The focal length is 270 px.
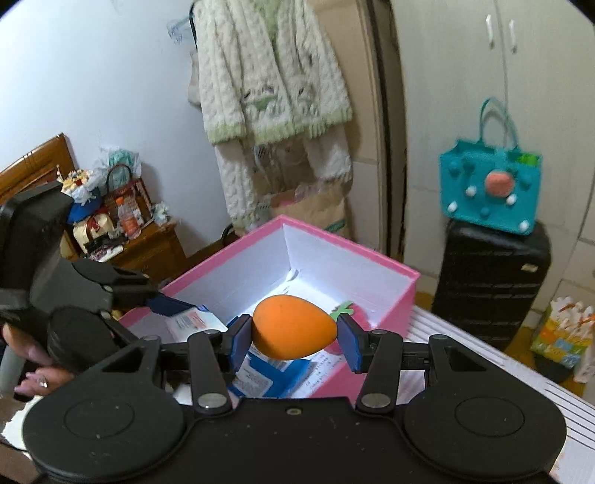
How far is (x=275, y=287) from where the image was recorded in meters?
0.420

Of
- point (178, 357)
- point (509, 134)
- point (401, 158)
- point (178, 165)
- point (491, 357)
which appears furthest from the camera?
point (178, 165)

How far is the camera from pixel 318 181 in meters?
1.173

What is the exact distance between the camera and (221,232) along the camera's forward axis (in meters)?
1.640

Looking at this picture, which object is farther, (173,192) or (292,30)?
(173,192)

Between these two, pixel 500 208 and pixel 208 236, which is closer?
pixel 500 208

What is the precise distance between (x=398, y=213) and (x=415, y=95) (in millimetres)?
550

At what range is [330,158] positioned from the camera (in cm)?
114.1

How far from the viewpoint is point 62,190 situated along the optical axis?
2.615 feet

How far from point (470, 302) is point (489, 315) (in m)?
0.086

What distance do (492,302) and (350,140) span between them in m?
0.873

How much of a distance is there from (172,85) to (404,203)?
1.262 m

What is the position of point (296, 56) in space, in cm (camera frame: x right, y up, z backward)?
(1.3, 72.5, -79.9)

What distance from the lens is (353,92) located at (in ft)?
3.154

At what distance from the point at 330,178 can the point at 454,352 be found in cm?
118.5

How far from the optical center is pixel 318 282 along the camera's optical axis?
388 millimetres

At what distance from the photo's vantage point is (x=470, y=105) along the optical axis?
2.055 feet

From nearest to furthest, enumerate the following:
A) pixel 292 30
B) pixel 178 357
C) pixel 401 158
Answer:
pixel 178 357, pixel 292 30, pixel 401 158

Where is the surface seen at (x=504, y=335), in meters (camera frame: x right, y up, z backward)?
(0.739, -0.265, -0.732)

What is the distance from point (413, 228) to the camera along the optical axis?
103.7 cm

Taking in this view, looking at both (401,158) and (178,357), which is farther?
(401,158)

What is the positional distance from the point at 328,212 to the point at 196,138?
2.662ft

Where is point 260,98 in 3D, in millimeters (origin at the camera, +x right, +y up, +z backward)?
(-106, 518, -781)
